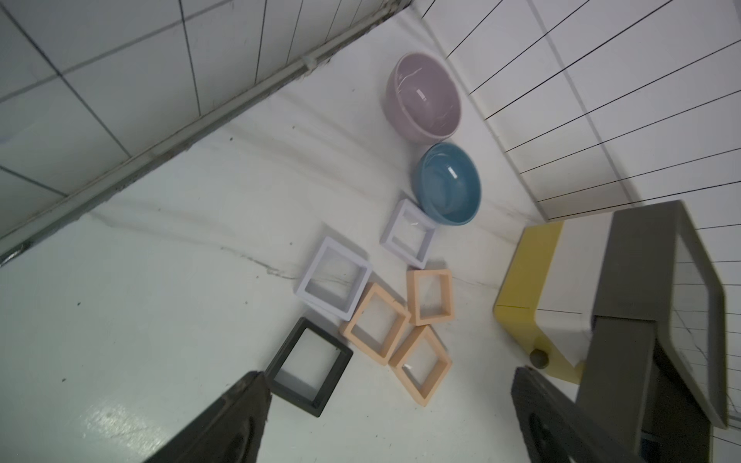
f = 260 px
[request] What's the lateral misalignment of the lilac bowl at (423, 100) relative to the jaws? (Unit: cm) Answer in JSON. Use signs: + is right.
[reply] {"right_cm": 6.6}
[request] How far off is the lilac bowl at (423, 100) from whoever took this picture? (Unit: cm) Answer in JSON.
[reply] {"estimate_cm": 40.9}
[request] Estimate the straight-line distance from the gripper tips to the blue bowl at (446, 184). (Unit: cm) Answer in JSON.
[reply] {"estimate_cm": 36.9}
